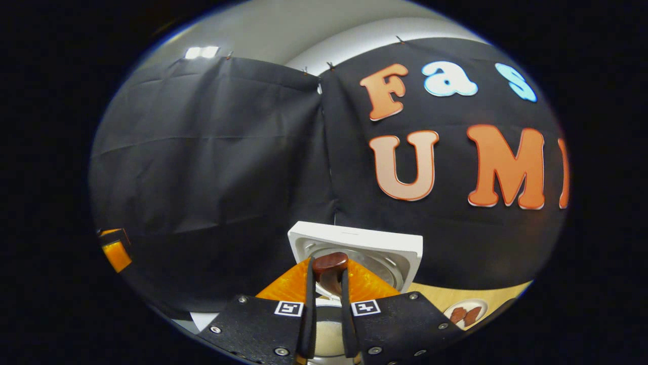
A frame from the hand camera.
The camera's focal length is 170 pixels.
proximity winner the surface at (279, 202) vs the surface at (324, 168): the surface at (279, 202)
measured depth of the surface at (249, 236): 57.5 centimeters
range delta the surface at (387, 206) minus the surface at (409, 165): 10.2 centimeters
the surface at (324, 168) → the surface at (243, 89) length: 64.2 centimeters
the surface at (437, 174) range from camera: 50.3 centimeters
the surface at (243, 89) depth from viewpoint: 56.2 centimeters
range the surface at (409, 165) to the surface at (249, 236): 72.6 centimeters
